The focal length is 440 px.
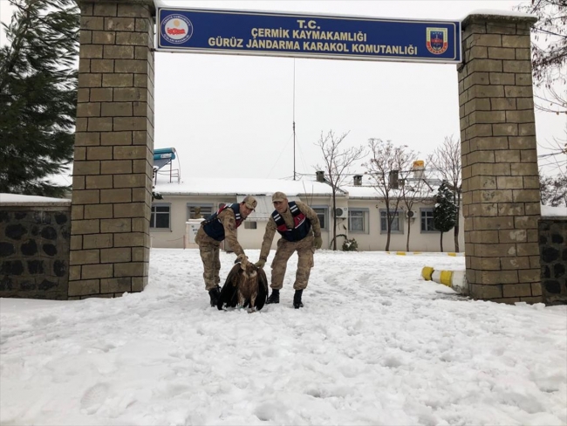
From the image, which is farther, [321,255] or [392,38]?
[321,255]

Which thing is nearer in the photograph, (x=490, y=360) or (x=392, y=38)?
(x=490, y=360)

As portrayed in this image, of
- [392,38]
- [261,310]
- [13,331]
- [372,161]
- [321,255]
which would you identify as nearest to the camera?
[13,331]

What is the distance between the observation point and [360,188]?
27.2m

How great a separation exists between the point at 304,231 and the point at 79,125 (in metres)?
3.53

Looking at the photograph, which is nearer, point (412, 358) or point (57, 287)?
point (412, 358)

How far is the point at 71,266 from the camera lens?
19.8 ft

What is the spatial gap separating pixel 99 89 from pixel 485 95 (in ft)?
18.6

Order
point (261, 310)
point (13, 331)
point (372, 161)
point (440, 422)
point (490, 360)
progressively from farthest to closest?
point (372, 161)
point (261, 310)
point (13, 331)
point (490, 360)
point (440, 422)

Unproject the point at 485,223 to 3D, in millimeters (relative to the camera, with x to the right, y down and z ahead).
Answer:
(2961, 160, 6430)

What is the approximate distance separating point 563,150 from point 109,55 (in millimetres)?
9301

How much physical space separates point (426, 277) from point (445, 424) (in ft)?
17.6

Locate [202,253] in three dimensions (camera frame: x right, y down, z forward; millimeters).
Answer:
(-1113, 559, 6047)

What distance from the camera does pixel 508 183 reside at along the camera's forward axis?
650 cm

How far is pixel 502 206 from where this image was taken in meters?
6.46

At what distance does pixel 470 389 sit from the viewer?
3225 mm

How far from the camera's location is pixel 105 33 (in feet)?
20.7

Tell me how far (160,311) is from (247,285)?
3.66ft

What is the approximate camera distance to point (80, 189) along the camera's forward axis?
614 cm

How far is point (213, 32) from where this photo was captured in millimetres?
6656

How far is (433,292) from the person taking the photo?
6.95 m

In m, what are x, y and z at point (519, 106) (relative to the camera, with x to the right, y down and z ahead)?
(3.58, -1.61, 6.65)

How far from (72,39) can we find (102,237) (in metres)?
9.80
